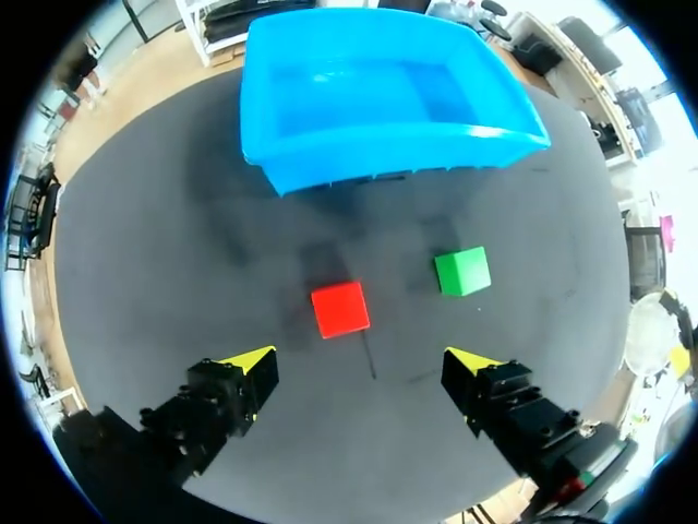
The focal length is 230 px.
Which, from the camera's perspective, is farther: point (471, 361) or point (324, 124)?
point (324, 124)

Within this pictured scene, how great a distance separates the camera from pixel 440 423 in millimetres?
168

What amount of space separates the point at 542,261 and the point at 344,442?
10.57 inches

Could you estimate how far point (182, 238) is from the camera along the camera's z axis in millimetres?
143

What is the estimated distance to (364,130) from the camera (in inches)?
3.74

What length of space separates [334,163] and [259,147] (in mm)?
49

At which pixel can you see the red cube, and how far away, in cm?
(339, 309), 13.3 cm

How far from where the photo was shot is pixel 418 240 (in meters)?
0.172

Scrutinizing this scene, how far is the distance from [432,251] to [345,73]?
189 mm

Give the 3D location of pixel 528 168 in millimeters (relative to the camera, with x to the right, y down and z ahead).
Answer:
(200, -116, 198)

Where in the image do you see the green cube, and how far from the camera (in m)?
(464, 272), 0.145 m

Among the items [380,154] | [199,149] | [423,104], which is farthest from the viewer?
[423,104]

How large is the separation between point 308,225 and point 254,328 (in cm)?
8.4

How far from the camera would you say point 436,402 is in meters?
0.169

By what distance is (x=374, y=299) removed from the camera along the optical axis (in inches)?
6.47

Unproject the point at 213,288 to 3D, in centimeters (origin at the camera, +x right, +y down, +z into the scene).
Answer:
(-10.9, 1.6, 14.6)

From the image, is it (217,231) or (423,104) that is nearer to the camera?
(217,231)

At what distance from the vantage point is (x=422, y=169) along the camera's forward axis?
0.568 ft

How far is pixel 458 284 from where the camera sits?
0.484ft

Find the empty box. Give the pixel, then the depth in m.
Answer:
[328,164], 0.125 m
